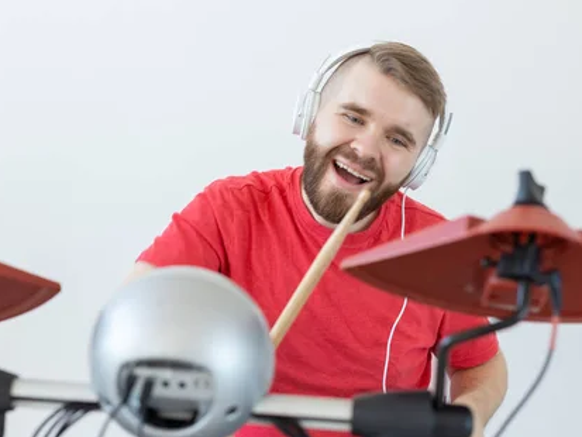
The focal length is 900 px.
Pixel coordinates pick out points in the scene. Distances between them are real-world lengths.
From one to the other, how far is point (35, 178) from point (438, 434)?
1120mm

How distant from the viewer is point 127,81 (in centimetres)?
158

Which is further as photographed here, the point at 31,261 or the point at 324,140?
the point at 31,261

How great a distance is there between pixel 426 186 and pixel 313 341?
1.45 feet

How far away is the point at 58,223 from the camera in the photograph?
1.59 meters

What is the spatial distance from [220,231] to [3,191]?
567 millimetres

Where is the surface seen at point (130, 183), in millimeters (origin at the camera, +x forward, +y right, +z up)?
(1586, -281, 60)

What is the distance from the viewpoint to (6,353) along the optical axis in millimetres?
1609

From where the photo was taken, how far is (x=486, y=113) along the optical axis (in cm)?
151

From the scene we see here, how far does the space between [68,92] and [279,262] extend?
23.7 inches

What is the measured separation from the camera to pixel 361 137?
117 centimetres

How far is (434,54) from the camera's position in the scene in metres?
1.52

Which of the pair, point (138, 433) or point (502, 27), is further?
point (502, 27)

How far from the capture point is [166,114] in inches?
62.3

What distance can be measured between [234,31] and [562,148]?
0.59 meters

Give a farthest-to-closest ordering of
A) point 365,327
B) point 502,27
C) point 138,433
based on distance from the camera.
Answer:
point 502,27 > point 365,327 > point 138,433

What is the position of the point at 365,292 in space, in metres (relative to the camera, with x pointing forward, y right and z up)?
(1.20, 0.10, -0.10)

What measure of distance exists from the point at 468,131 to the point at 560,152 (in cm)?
15

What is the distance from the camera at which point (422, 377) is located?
126cm

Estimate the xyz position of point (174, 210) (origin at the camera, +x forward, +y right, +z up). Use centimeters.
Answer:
(158, -20, 1)

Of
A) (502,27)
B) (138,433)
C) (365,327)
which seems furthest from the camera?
(502,27)

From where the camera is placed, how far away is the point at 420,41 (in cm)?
152
